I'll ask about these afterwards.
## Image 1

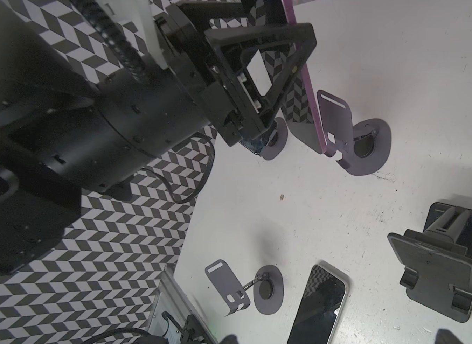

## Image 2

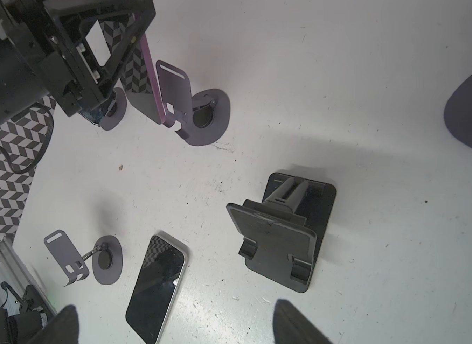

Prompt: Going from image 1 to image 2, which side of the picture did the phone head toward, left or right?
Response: Left

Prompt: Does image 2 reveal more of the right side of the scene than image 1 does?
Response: Yes

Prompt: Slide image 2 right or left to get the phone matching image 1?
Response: Right

